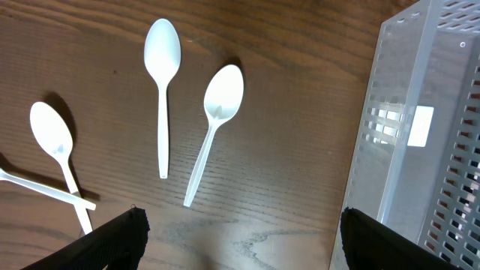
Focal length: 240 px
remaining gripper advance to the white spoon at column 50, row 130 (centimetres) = 15.9
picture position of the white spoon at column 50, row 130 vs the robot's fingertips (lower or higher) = higher
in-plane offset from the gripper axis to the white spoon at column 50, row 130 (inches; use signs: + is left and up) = (7.9, -1.4)
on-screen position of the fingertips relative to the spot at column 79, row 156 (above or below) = below
